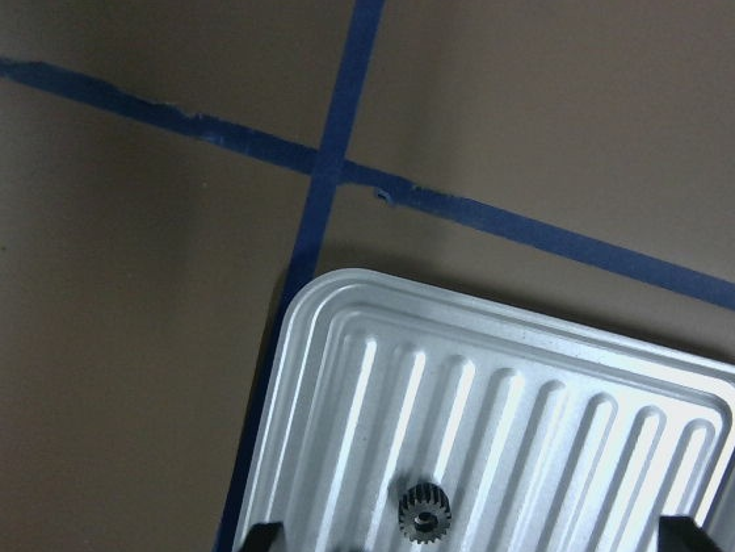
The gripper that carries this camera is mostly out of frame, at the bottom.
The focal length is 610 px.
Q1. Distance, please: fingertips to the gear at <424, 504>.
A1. It measures 8.7cm.

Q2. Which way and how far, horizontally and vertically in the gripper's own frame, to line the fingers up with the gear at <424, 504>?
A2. You'd move 1.1cm left and 2.8cm down.

